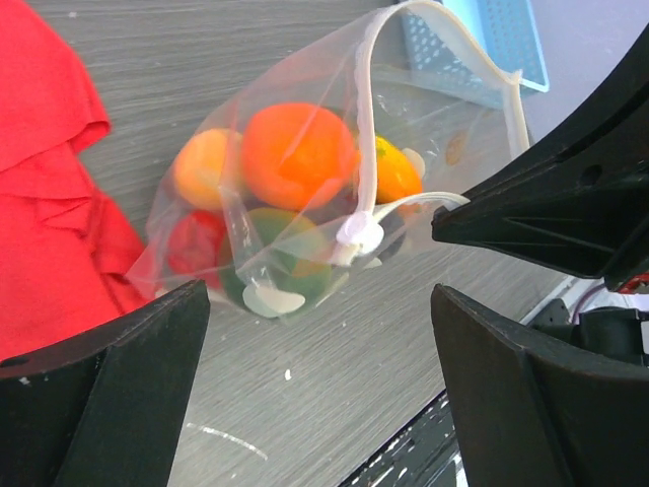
Q1. Find the distance between the spot at (419, 225) and the camera.
[A] 99 mm
[B] 324 mm
[C] 147 mm
[D] 218 mm
A1. D

Q2. nearer the camera? the spot at (283, 450) or the spot at (602, 442)
[A] the spot at (283, 450)
[B] the spot at (602, 442)
A2. B

Q3. From the camera, how far is the spot at (50, 443)?
[A] 136 mm
[B] 64 mm
[C] 289 mm
A3. B

Q4. How far does the spot at (215, 37) lie from the point of view of this shot?
[A] 741 mm
[B] 416 mm
A4. B

